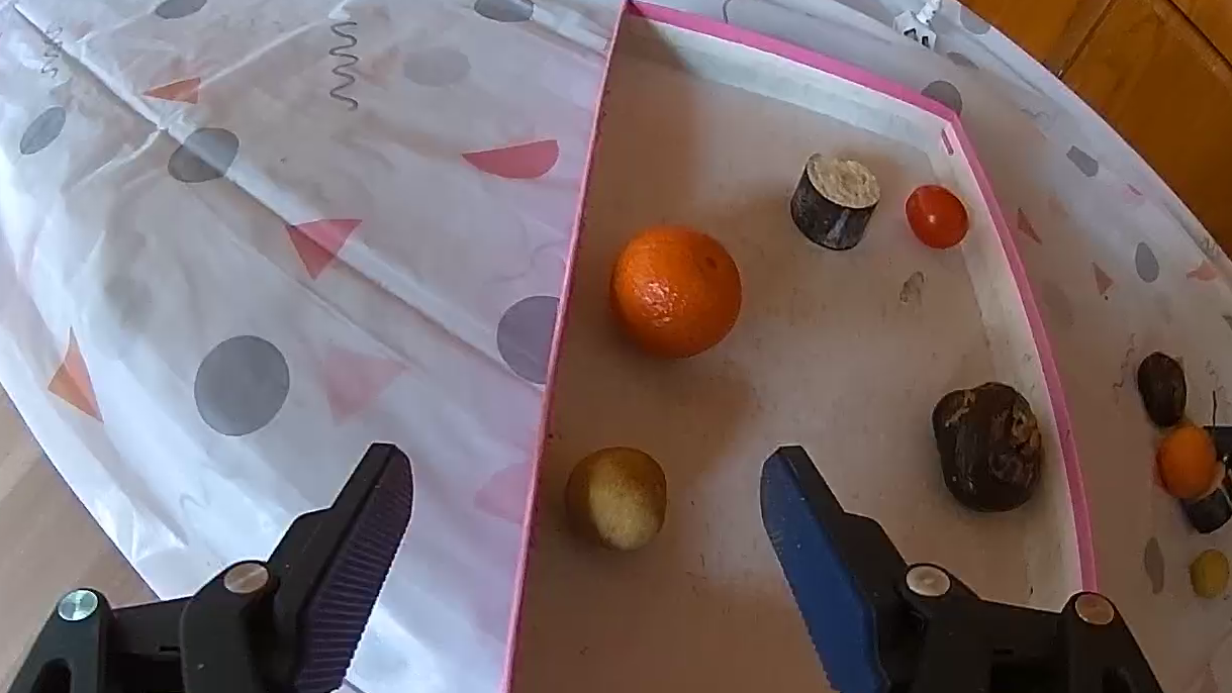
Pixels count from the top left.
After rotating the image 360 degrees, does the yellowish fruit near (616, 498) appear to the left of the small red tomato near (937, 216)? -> yes
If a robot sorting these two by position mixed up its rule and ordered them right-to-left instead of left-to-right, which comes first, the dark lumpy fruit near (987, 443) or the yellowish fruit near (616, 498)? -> the dark lumpy fruit
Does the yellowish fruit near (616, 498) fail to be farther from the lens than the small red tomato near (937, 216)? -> yes
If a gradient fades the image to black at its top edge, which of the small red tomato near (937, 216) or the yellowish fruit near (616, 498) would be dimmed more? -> the small red tomato
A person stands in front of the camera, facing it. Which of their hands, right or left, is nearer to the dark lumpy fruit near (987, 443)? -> left
